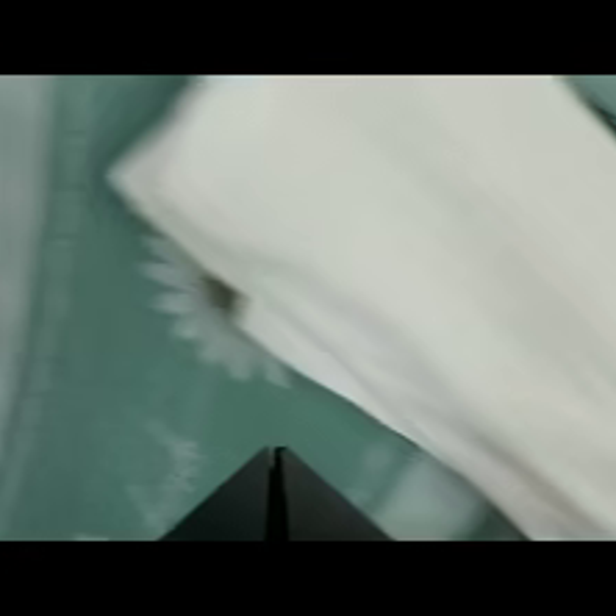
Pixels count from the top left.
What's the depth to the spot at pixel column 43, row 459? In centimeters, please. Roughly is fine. The depth is 50 centimeters.
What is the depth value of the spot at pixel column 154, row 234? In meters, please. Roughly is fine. I'd say 0.42 meters.
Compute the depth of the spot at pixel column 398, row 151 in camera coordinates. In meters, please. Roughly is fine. About 0.38 meters.
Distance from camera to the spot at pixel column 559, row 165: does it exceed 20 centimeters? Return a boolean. True
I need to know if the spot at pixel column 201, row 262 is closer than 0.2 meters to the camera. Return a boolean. False
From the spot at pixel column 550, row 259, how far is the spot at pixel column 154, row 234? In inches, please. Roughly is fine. Just about 10 inches.
